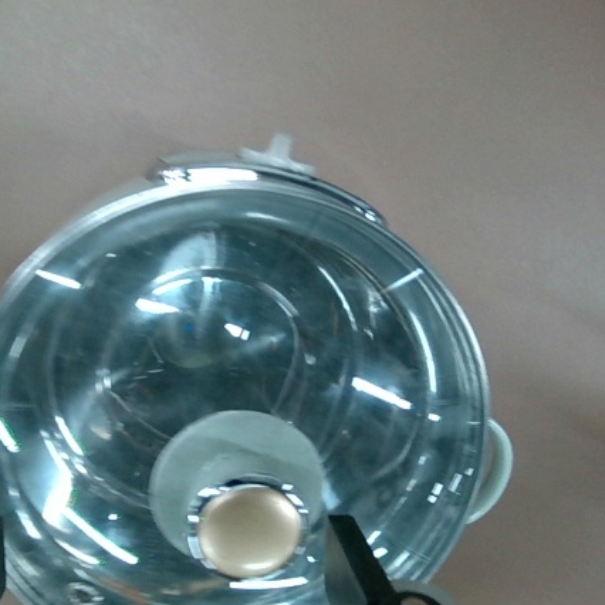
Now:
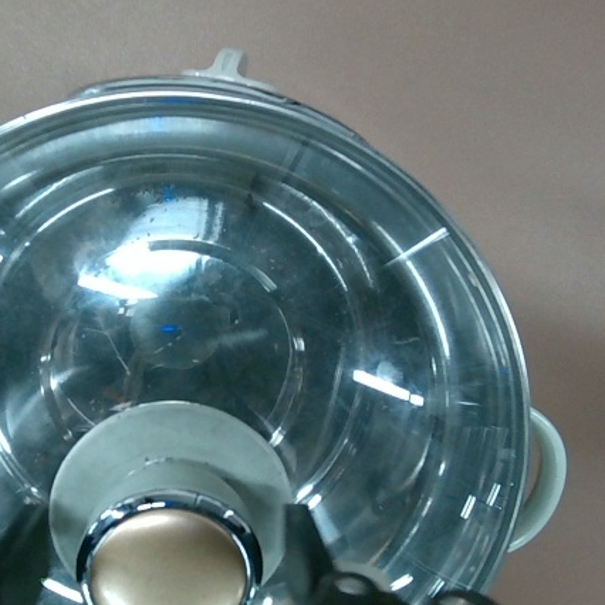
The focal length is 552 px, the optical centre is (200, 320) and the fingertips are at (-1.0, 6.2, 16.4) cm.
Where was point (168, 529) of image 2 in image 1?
[252, 500]
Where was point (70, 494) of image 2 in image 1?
[171, 475]
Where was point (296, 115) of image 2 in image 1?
[331, 201]
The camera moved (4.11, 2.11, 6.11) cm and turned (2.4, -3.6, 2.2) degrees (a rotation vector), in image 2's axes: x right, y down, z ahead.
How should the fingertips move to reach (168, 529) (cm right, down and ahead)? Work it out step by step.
Same point in image 1: (252, 500)
Lens distortion: small
Without the rotation = (252, 500) rotated by (-2.4, 3.6, -2.2) degrees = (296, 525)
Parallax in x = 296 - 168 = 128 px
Pixels from centre = 296 - 200 = 96 px
Depth = (focal length * move right - pixels from centre * move ahead) / parallax = (552 * 4.11 - 96 * 6.11) / 128 = (2268.72 - 586.56) / 128 = 1682.16 / 128 = 13.1 cm
Right of the camera = (x - centre x) * depth / focal length = (168 - 200) * 13.1 / 552 = -0.8 cm
Down from the camera = (y - centre y) * depth / focal length = (529 - 320) * 13.1 / 552 = 5.0 cm
Offset = (right, down, depth) - fingertips = (-0.8, 5.0, 13.1) - (-1.0, 6.2, 16.4) = (0.2, -1.2, -3.3) cm
Between the fingers? maybe
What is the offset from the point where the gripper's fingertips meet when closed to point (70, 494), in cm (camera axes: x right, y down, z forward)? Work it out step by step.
Same point in image 1: (171, 475)
Lens distortion: small
Without the rotation = (171, 475) rotated by (-2.4, 3.6, -2.2) degrees = (212, 500)
Parallax in x = 212 - 70 = 142 px
Pixels from centre = 212 - 200 = 12 px
Depth = (focal length * move right - pixels from centre * move ahead) / parallax = (552 * 4.11 - 12 * 6.11) / 142 = (2268.72 - 73.32) / 142 = 2195.4 / 142 = 15.5 cm
Right of the camera = (x - centre x) * depth / focal length = (70 - 200) * 15.5 / 552 = -3.7 cm
Down from the camera = (y - centre y) * depth / focal length = (494 - 320) * 15.5 / 552 = 4.9 cm
Offset = (right, down, depth) - fingertips = (-3.7, 4.9, 15.5) - (-1.0, 6.2, 16.4) = (-2.7, -1.3, -0.9) cm
Between the fingers? maybe
